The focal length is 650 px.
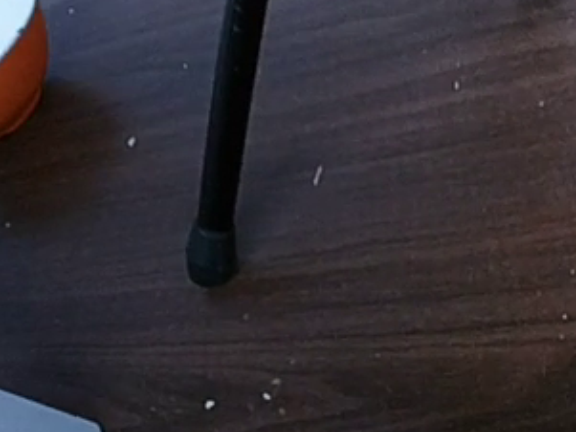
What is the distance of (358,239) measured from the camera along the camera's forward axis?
0.237 m

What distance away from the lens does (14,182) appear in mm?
338

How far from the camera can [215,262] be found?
0.236 m

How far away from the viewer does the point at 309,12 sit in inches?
13.03

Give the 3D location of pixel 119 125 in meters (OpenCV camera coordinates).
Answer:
(-0.088, -0.048, 0.332)

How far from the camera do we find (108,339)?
252 millimetres

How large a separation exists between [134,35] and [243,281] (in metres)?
0.207

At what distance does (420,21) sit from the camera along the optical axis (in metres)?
0.297

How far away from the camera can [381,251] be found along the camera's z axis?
23.1cm

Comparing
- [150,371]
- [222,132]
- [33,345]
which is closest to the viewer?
[222,132]

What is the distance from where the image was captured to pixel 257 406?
0.700ft

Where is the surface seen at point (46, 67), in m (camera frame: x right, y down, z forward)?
(-0.158, -0.097, 0.399)

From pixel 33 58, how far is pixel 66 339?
17.0cm

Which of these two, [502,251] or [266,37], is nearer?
[502,251]

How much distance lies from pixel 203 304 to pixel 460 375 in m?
0.101

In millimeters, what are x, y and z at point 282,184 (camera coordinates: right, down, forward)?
(-2, -13, 267)

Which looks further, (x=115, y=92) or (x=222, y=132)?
(x=115, y=92)

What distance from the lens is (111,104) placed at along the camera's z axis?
1.133 ft

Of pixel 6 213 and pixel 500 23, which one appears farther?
pixel 6 213

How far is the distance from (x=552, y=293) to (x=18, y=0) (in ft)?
1.110

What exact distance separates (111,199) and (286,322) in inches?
4.61

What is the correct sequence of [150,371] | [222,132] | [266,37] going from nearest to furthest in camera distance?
[222,132], [150,371], [266,37]

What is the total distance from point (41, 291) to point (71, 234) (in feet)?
0.103
